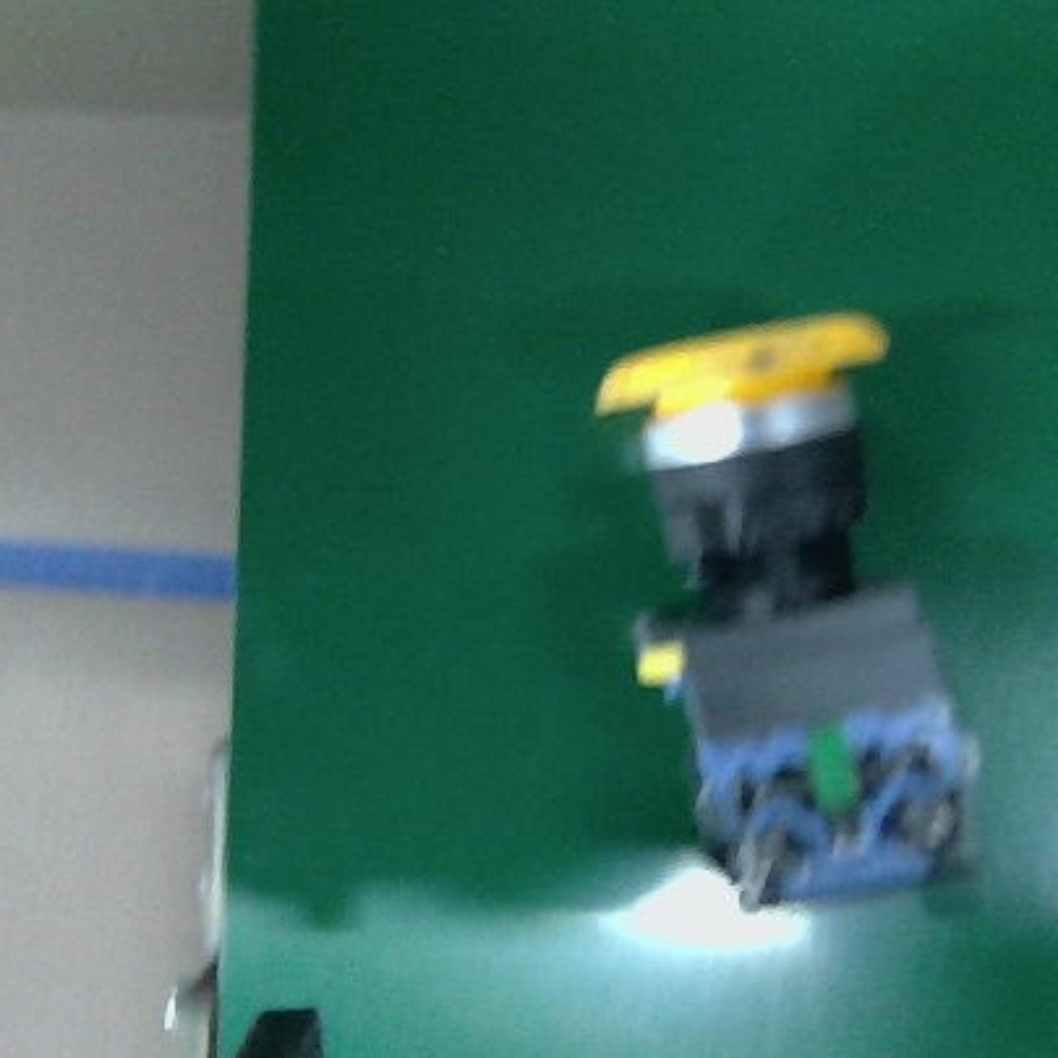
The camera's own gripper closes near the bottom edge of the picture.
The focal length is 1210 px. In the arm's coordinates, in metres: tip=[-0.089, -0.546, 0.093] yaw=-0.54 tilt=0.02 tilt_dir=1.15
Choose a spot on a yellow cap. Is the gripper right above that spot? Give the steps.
Yellow cap: pixel (792, 356)
Going straight down, the gripper lands at: (687, 958)
Offset right in the image ~ 0.013 m
Offset up in the image ~ 0.088 m
Image right, in the arm's axes = (cos(yaw), sin(yaw)) = (cos(-0.54), sin(-0.54)) = (0.858, -0.514)
Image up, in the arm's axes = (-sin(yaw), cos(yaw)) = (0.514, 0.858)
Move = offset right * image right + offset up * image up = 0.013 * (0.858, -0.514) + 0.088 * (0.514, 0.858) = (0.056, 0.069) m
New position = tip + move = (-0.089, -0.546) + (0.056, 0.069) = (-0.033, -0.477) m
Length of the move = sqrt(0.056**2 + 0.069**2) = 0.089 m
Lined up (within 0.02 m)? 0.089 >= 0.02, so no
